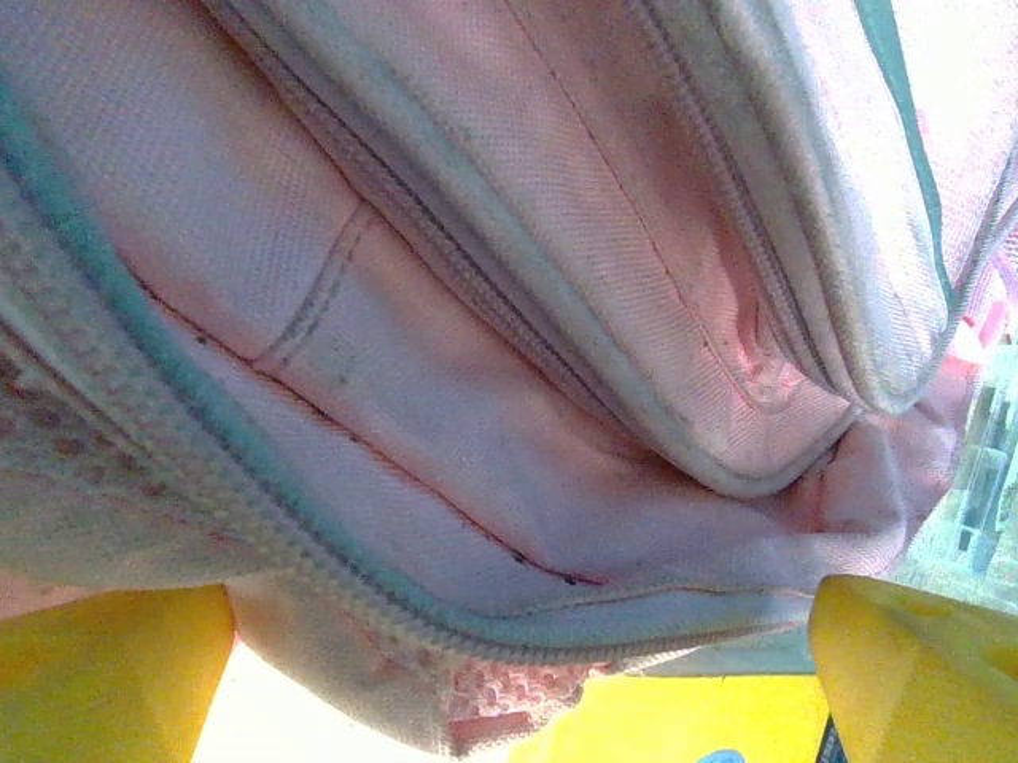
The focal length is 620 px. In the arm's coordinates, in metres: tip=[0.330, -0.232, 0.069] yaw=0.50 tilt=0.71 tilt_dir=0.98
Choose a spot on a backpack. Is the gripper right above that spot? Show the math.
Backpack: pixel (477, 477)
Going straight down, the gripper lands at: (517, 607)
Error right in the picture ≈ 0.000 m
Error up in the picture ≈ 0.017 m
Picture right, in the arm's axes = (cos(yaw), sin(yaw)) = (cos(0.50), sin(0.50)) = (0.878, 0.479)
Picture up, in the arm's axes = (-sin(yaw), cos(yaw)) = (-0.479, 0.878)
Move = error right * picture right + error up * picture up = 0.000 * (0.878, 0.479) + 0.017 * (-0.479, 0.878) = (-0.008, 0.015) m
Target = tip + move = (0.330, -0.232) + (-0.008, 0.015) = (0.322, -0.217) m
Length of the move = sqrt((-0.008)^2 + 0.015^2) = 0.017 m
Lined up (within 0.02 m)? 0.017 < 0.02, so yes
